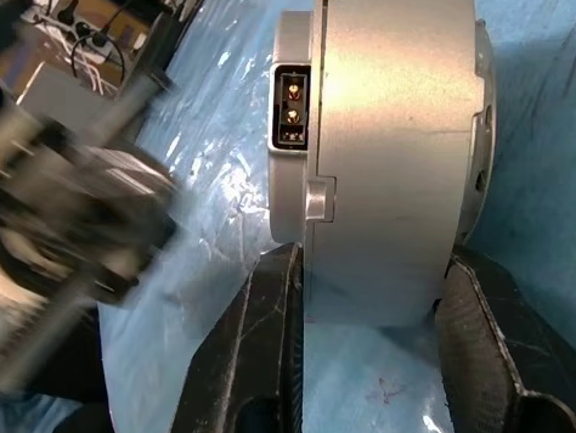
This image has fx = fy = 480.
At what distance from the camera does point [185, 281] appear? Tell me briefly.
It's about 0.299 metres away.
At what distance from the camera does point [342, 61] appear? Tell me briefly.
It's about 0.082 metres away.
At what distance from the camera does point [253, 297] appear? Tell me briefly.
It's about 0.077 metres away.
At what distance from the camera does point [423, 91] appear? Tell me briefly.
It's about 0.080 metres away.
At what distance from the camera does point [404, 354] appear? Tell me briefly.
It's about 0.124 metres away.
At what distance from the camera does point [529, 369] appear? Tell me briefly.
It's about 0.062 metres away.
